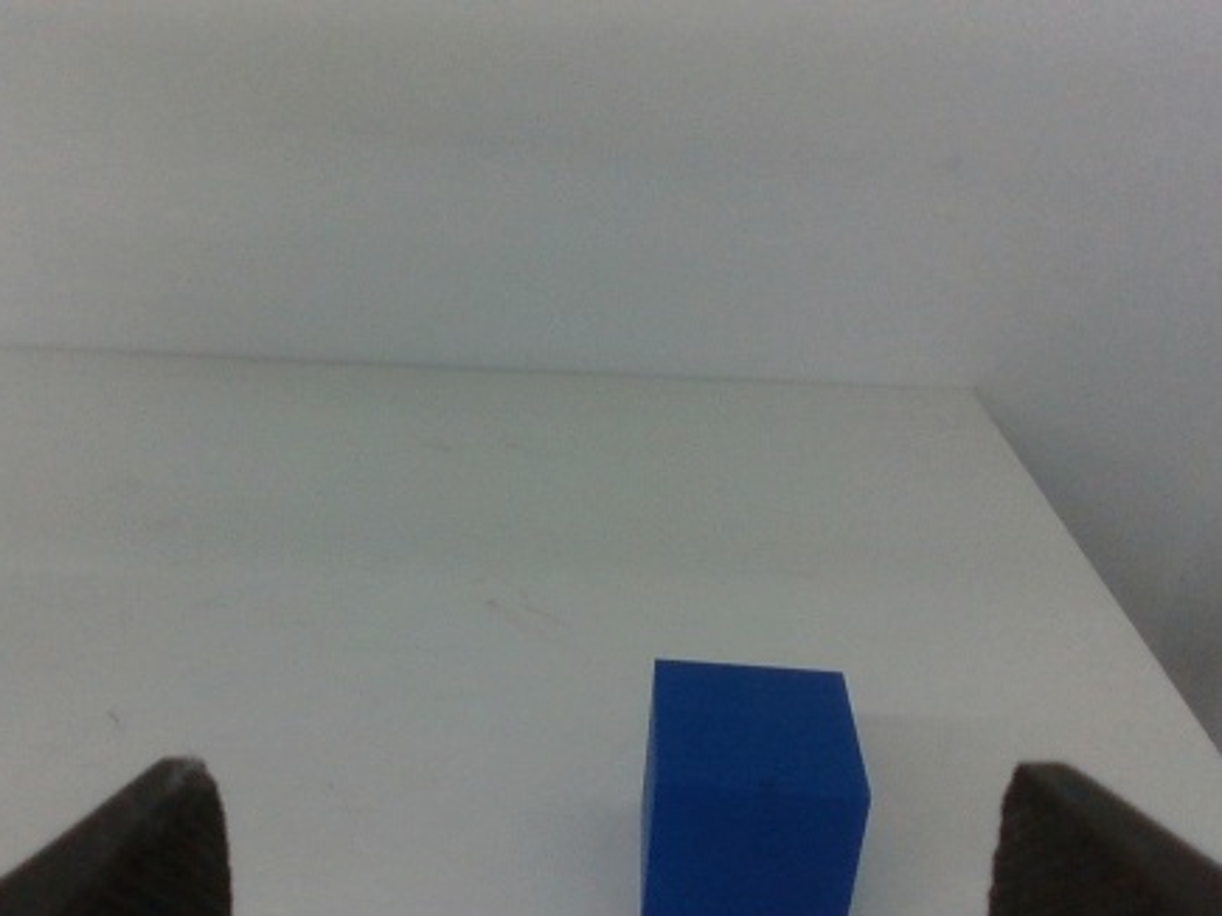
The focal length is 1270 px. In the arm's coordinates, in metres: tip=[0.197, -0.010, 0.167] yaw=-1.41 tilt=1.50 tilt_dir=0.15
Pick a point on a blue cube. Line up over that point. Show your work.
Blue cube: at (754, 796)
Where the gripper would land: below the picture
Offset right in the picture ≈ 0.044 m
Offset up in the picture ≈ 0.141 m
Picture right, in the arm's axes = (cos(yaw), sin(yaw)) = (cos(-1.41), sin(-1.41)) = (0.160, -0.987)
Picture up, in the arm's axes = (-sin(yaw), cos(yaw)) = (0.987, 0.160)
Move = offset right · picture right + offset up · picture up = 0.044 · (0.160, -0.987) + 0.141 · (0.987, 0.160) = (0.146, -0.021) m
Goal = tip + move = (0.197, -0.010) + (0.146, -0.021) = (0.343, -0.031) m
Distance to move = √(0.146² + (-0.021)²) = 0.148 m
Lined up before moving (within 0.02 m)? 0.148 ≥ 0.02, so no
